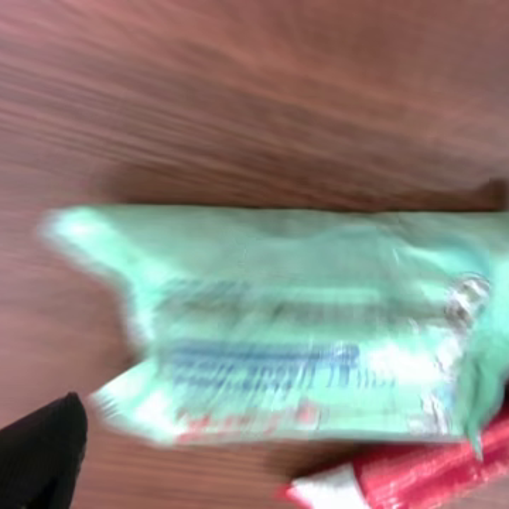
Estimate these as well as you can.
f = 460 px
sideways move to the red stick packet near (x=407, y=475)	Right: 4.1 cm.
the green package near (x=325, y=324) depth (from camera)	13.5 cm.
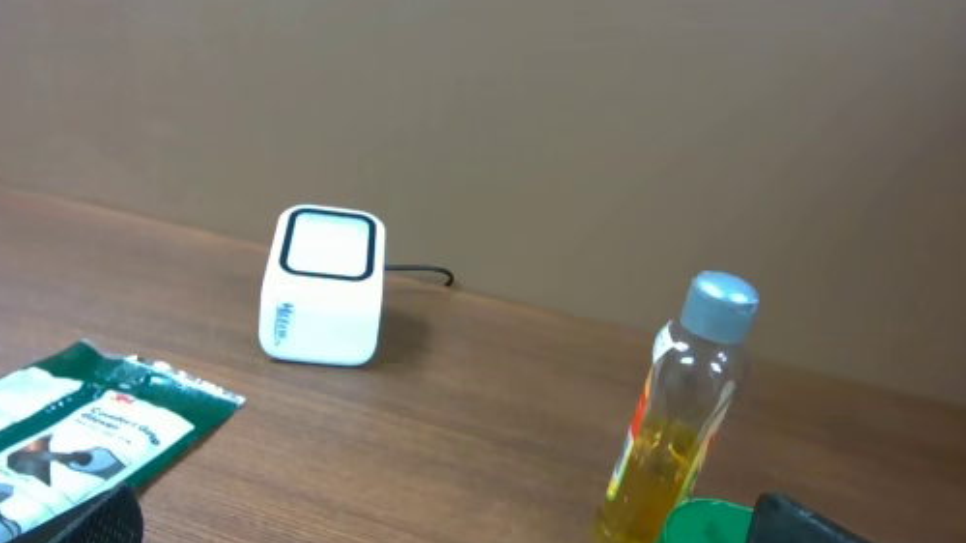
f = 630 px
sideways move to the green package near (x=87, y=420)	Left: 21.3 cm.
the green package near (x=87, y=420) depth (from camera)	36.9 cm.
